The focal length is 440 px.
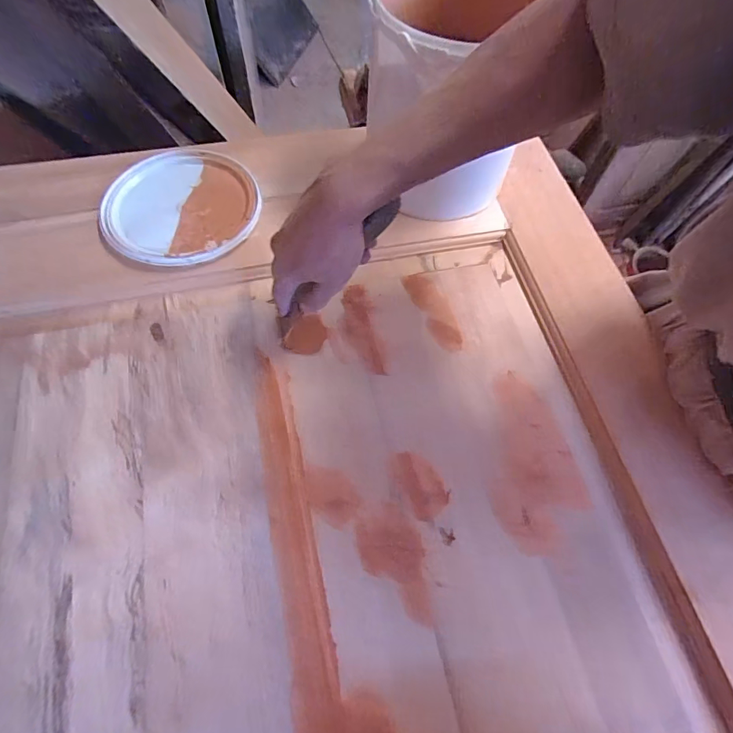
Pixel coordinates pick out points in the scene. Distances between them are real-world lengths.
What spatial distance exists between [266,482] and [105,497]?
136mm

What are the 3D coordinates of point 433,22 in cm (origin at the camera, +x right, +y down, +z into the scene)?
(7.7, -39.8, 50.3)

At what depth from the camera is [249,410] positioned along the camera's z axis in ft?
1.334

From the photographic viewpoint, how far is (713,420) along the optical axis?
1.240 feet

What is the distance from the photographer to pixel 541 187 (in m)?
0.551

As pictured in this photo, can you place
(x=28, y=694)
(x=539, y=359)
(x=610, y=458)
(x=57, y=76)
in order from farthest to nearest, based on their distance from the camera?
(x=57, y=76)
(x=539, y=359)
(x=610, y=458)
(x=28, y=694)

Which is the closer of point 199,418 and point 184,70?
point 199,418

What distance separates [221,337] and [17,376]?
0.193 metres

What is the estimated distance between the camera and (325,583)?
0.348 metres

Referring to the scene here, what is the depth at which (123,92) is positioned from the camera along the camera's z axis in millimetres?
732

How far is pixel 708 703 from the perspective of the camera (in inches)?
12.83

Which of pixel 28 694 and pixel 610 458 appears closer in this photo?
pixel 28 694

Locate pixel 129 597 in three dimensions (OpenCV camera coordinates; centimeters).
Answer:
(-18.5, 18.0, 34.0)

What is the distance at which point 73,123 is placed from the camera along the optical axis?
79.6cm

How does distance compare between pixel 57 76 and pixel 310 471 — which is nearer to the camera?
pixel 310 471

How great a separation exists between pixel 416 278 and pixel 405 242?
4.8 centimetres

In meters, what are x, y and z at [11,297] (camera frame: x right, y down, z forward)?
(-0.367, -0.071, 0.451)

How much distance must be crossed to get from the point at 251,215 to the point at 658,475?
493 mm

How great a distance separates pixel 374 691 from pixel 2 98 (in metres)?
1.040

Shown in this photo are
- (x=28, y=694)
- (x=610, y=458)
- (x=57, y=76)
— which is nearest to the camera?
(x=28, y=694)

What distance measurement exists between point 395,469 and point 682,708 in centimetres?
27.3

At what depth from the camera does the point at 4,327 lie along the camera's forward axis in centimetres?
44.0

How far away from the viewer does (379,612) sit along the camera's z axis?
341mm
